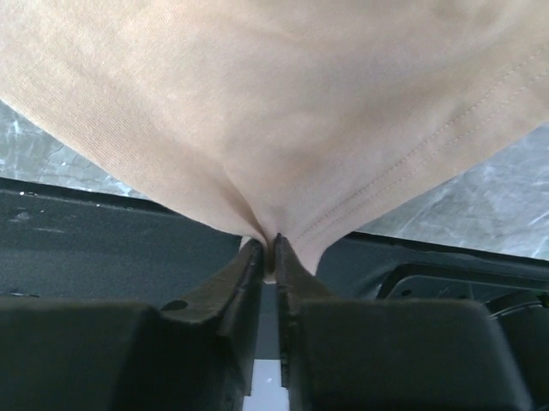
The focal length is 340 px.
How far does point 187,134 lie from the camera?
0.406 ft

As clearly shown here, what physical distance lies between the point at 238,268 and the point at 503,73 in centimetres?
11.7

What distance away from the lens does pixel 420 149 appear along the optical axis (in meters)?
0.14

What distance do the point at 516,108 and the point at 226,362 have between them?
13.4 cm

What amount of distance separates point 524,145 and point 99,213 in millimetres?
194

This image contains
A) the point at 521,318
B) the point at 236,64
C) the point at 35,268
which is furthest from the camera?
the point at 521,318

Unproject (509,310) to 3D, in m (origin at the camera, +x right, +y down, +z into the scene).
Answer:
(0.140, 0.065, 0.204)

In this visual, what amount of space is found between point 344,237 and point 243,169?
7.0 cm

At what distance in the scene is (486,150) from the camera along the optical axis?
0.443 feet

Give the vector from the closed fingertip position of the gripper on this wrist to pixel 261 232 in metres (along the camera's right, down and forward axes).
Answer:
(-0.004, -0.006, 0.002)

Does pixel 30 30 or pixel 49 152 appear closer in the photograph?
pixel 30 30

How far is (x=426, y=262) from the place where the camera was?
0.643ft

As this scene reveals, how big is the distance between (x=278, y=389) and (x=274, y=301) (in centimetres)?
11.2

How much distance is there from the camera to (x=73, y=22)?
100mm

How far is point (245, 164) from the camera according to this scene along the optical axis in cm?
13.2

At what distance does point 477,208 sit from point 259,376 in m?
0.19

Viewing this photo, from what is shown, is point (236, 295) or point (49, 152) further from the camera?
point (49, 152)

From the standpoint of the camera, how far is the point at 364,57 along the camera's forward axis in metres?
0.11

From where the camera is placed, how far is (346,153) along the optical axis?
0.14 meters

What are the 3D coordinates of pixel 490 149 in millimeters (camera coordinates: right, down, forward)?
(84, -22, 135)

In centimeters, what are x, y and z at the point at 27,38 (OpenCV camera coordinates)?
(-7.6, -5.0, 10.0)

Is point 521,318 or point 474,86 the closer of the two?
point 474,86

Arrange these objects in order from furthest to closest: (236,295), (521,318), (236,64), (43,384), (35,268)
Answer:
1. (521,318)
2. (35,268)
3. (236,64)
4. (236,295)
5. (43,384)

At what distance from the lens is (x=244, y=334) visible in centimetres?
9.1

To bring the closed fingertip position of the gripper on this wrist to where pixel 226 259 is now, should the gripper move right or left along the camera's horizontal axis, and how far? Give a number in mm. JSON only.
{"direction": "left", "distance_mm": 23}

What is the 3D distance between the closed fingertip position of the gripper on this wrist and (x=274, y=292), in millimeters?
52

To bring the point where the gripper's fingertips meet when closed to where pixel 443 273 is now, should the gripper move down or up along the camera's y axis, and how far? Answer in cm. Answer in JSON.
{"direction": "down", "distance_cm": 2.3}
